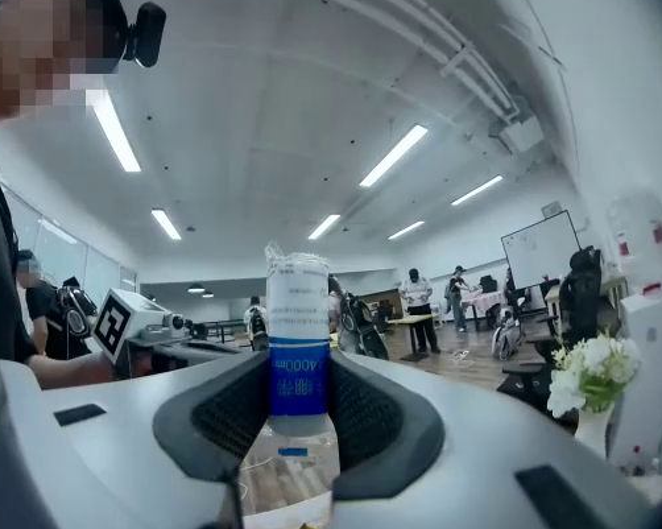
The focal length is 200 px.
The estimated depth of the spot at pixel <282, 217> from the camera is 190in.
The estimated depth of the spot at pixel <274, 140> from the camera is 106in.
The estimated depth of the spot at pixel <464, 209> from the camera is 192in.
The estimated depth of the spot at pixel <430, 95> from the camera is 86in.
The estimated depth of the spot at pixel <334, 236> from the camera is 236in.
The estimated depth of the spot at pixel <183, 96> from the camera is 62in.
